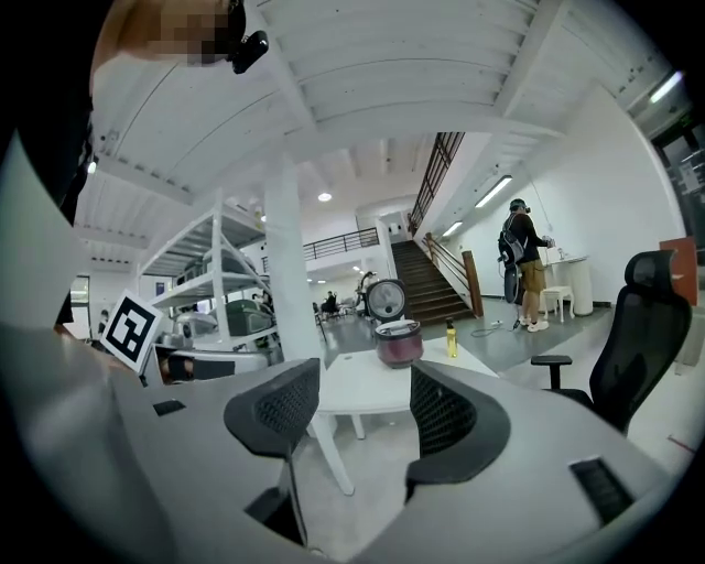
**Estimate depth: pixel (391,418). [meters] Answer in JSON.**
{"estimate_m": 1.107}

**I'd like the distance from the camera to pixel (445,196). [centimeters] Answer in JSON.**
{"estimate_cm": 313.7}

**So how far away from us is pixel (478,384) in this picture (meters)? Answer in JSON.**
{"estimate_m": 0.059}

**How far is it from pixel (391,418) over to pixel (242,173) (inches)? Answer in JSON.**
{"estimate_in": 108.4}

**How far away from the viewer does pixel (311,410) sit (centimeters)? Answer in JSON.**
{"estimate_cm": 9.3}

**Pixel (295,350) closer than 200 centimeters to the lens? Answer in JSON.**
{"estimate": true}

